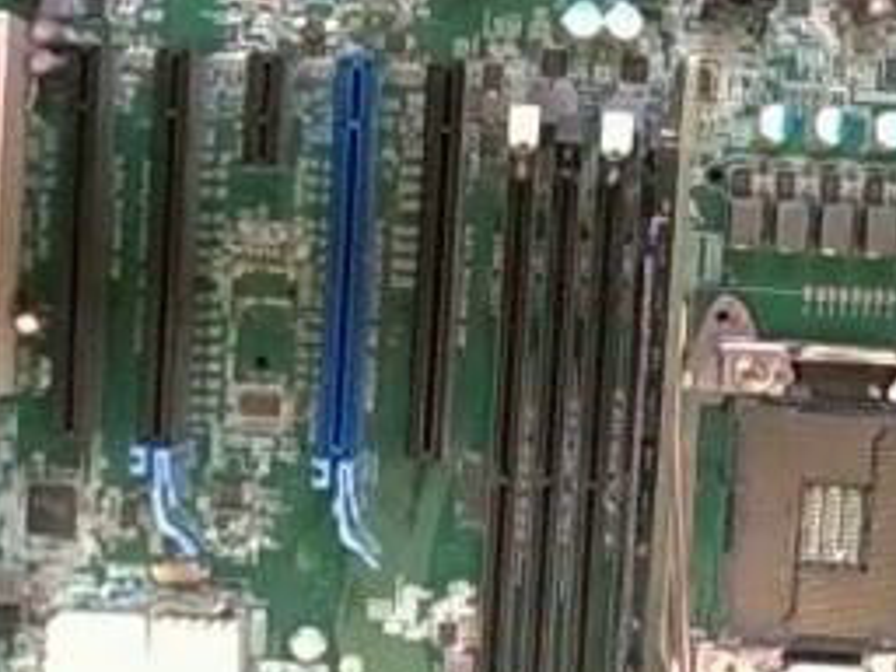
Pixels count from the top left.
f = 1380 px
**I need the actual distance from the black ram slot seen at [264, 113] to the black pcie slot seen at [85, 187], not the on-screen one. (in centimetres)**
~4.3 centimeters

